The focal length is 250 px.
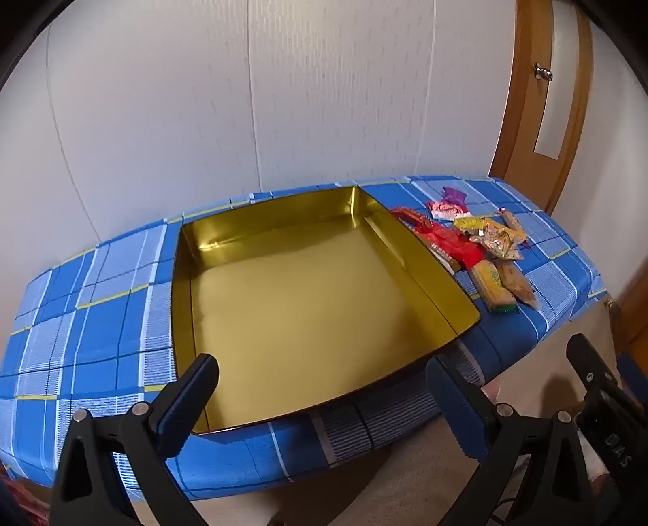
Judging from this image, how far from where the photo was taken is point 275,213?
0.354 m

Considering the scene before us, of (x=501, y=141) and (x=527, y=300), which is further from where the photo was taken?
(x=501, y=141)

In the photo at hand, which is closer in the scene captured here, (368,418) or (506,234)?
(368,418)

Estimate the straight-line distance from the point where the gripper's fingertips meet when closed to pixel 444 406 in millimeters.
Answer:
72

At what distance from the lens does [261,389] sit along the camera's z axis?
0.208 metres

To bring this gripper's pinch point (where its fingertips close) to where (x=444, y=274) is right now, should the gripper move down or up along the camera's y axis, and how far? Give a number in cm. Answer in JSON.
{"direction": "up", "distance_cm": 4.1}

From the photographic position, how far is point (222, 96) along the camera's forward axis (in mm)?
315

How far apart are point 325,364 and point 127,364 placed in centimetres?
22.6

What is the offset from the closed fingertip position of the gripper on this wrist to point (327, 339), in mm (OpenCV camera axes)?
(7, 25, 114)

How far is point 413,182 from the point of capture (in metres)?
0.504

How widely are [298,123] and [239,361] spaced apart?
0.420 m

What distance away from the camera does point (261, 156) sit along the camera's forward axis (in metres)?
0.429

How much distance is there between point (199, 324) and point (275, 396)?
12.0 cm

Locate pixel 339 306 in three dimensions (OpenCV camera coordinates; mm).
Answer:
(21, 29, 272)

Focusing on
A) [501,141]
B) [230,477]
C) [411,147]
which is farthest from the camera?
[501,141]

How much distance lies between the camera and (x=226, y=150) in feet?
1.291

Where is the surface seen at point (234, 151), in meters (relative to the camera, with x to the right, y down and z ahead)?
(-0.161, -0.240, 0.400)

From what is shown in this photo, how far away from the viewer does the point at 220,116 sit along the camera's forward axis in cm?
34.2

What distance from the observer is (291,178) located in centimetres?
48.5

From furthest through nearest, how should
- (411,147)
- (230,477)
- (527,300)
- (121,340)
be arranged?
(411,147), (527,300), (121,340), (230,477)

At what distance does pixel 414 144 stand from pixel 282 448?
0.641 metres

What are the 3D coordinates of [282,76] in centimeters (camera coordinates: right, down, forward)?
(-6.7, -36.0, 32.5)

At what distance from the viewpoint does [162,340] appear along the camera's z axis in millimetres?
235

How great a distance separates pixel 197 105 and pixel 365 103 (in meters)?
0.326

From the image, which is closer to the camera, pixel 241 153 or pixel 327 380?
pixel 327 380

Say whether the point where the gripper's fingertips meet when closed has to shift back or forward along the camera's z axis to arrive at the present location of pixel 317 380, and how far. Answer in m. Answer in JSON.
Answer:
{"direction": "forward", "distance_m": 0.084}

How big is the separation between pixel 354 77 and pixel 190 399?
0.536 m
